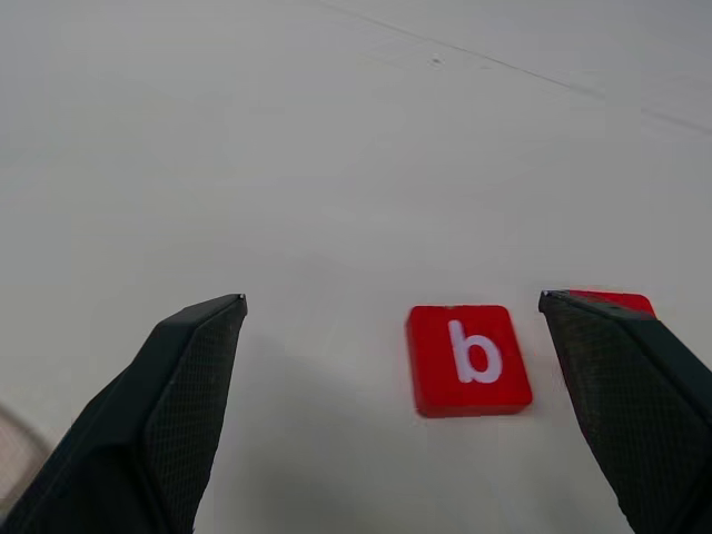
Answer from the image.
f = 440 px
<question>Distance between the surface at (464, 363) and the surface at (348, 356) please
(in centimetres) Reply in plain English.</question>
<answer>My estimate is 3.4 centimeters.</answer>
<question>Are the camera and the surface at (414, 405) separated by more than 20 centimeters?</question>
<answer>no</answer>
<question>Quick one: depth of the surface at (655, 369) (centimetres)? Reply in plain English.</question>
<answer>6.5 centimeters.</answer>
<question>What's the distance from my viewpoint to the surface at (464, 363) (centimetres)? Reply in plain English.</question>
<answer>Estimated at 12.1 centimeters.</answer>
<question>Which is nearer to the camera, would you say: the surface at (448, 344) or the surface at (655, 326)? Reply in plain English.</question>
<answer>The surface at (655, 326) is nearer the lens.</answer>
